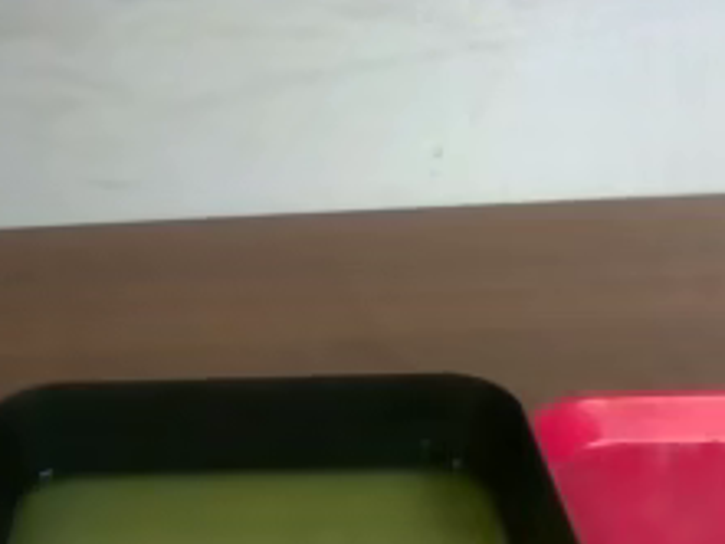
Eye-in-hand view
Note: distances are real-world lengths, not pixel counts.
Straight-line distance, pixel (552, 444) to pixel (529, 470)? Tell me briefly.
The real-world distance between pixel (552, 444) and pixel (529, 470) is approximately 5.1cm.
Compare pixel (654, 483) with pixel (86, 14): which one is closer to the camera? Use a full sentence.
Measured from the camera, the closer of pixel (654, 483) and pixel (86, 14) is pixel (654, 483).
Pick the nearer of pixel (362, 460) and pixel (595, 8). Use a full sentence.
Comparing pixel (362, 460) and pixel (595, 8), the smaller distance from the camera belongs to pixel (362, 460).
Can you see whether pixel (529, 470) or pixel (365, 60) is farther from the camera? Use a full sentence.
Measured from the camera, the farther of pixel (529, 470) and pixel (365, 60) is pixel (365, 60).
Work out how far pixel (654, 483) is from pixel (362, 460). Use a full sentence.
In the real scene, pixel (654, 483) and pixel (362, 460) are separated by 10.7cm, point to point.
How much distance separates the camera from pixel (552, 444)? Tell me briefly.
The estimated depth of pixel (552, 444) from the camera is 41.8cm.
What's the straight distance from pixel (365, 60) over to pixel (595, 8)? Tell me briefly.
Between pixel (365, 60) and pixel (595, 8), the distance is 12.9cm.
